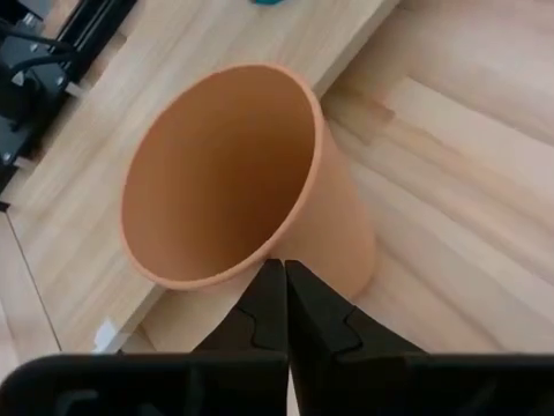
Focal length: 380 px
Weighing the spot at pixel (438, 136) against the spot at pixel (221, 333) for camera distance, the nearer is the spot at pixel (221, 333).
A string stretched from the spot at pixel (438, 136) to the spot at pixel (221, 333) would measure 19.9cm.
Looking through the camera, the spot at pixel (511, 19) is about 22.3cm away.
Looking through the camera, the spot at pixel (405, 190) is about 22.2cm away.
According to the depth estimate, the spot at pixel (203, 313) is 26.1cm from the camera.
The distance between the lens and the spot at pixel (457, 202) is 20.8cm.
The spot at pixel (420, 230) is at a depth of 21.2cm.
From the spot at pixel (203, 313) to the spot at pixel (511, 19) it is 26.4cm.
